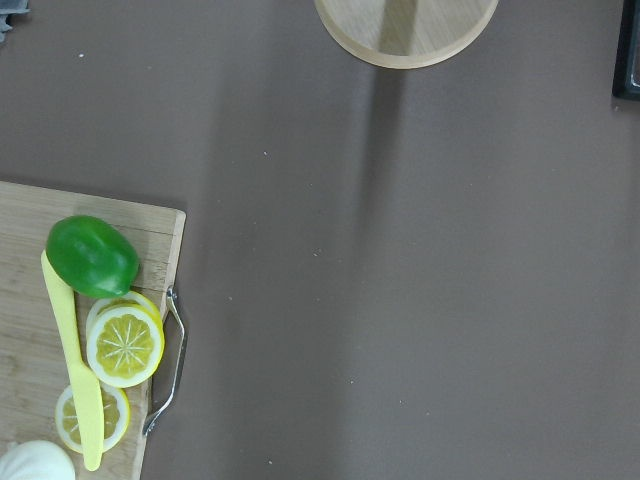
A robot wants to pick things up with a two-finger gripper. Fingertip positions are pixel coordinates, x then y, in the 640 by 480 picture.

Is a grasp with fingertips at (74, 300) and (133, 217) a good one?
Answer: Yes

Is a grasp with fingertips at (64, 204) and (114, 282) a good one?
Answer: No

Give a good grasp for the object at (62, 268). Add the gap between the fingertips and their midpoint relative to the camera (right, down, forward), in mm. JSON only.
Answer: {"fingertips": [[97, 317], [103, 197]], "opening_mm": 90, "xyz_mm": [-165, 14, 347]}

